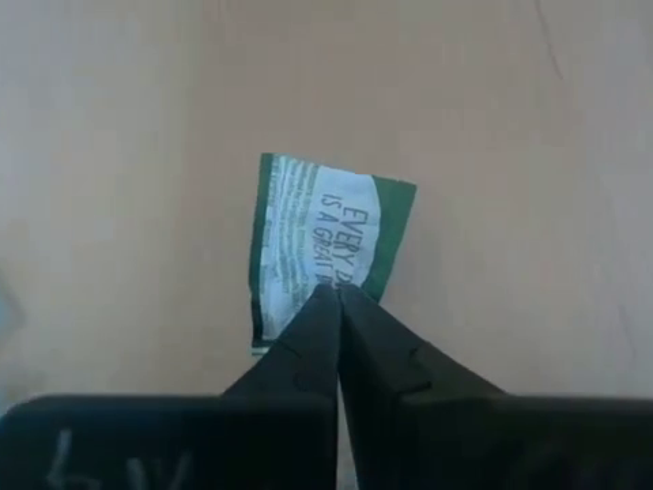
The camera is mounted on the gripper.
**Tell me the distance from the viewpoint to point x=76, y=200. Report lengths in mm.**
135 millimetres

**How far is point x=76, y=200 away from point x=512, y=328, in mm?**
135 millimetres

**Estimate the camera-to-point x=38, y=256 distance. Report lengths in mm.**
129 millimetres

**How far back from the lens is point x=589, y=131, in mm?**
138 millimetres

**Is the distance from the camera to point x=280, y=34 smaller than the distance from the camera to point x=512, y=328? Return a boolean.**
false

